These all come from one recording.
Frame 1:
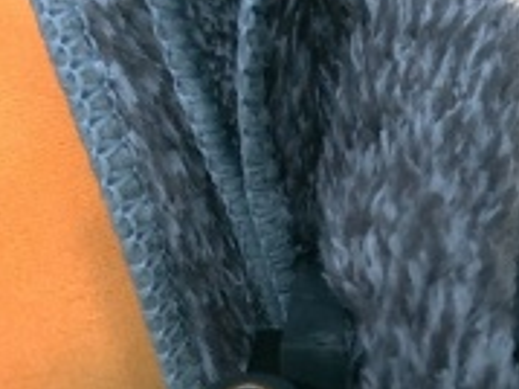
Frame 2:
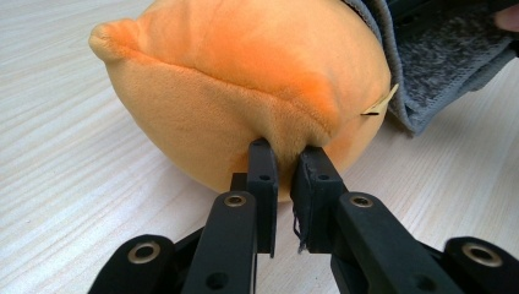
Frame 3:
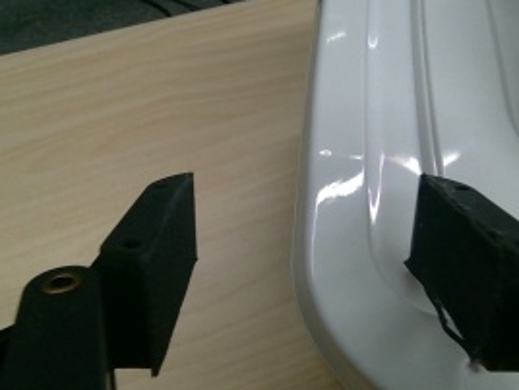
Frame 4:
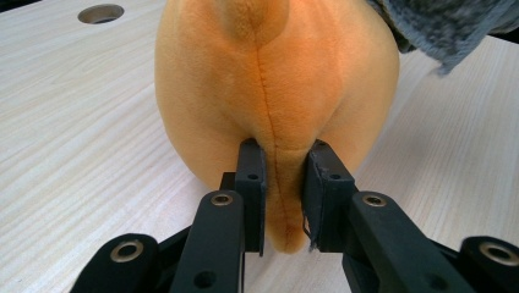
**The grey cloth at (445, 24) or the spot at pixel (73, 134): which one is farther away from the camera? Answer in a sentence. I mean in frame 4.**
The more distant is the spot at pixel (73, 134).

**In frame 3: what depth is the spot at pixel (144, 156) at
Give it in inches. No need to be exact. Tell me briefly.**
Looks like 11 inches.

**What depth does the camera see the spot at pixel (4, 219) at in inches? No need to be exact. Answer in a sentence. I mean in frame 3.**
It's about 10 inches away.

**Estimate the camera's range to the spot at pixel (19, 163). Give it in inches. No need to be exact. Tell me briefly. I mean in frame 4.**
Close to 7 inches.

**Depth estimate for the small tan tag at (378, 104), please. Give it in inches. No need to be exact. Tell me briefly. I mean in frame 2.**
Somewhere near 5 inches.

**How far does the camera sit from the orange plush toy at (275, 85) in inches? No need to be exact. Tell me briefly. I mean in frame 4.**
Maybe 3 inches.

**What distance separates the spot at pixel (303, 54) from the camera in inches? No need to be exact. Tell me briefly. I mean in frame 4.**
About 3 inches from the camera.

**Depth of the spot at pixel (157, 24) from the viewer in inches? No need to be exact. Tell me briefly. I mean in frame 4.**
Depth: 12 inches.

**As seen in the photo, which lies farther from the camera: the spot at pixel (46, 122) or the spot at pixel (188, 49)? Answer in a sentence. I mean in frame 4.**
The spot at pixel (46, 122) is the more distant one.

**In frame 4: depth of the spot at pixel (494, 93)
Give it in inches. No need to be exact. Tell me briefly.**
About 9 inches.

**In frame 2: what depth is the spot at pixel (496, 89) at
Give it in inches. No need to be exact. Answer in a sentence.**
It's 10 inches away.

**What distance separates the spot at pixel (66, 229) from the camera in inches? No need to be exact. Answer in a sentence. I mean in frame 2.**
The spot at pixel (66, 229) sits about 6 inches away.

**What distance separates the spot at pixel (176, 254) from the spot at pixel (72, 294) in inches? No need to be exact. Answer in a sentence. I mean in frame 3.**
It's about 1 inch.

